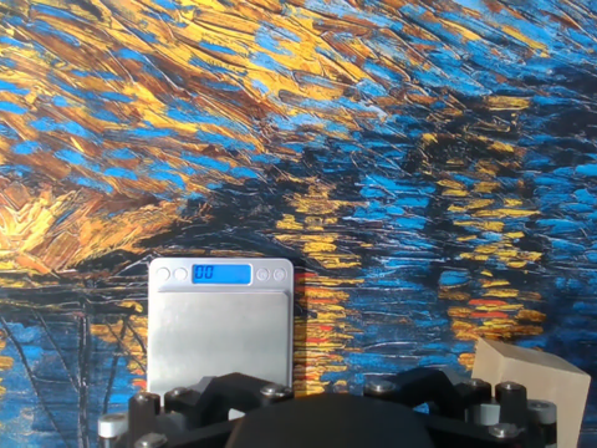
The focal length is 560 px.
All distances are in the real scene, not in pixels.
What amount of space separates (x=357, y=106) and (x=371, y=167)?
1.84 inches

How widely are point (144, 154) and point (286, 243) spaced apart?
12.3 cm

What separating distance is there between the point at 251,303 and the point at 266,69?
17.3 cm

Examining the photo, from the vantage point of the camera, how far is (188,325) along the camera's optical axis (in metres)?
0.412

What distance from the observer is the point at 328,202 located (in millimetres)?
418

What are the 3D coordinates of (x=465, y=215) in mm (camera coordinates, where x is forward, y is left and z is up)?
(413, -125, 6)

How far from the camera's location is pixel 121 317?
428mm

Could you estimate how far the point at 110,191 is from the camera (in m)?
0.426

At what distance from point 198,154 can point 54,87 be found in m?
0.114

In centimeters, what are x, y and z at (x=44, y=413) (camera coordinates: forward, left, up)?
(43.1, 18.6, -13.9)

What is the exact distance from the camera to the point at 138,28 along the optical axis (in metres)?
0.424

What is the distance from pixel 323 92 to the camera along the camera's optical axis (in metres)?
0.418

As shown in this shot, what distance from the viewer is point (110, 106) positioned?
1.396 feet

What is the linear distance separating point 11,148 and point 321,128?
0.747 ft

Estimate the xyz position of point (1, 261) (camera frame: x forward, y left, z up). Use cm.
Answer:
(43.1, 21.7, -2.8)

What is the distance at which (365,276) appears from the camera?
41.8cm

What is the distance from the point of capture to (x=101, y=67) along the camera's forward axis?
426mm

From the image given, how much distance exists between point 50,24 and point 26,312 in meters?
0.212
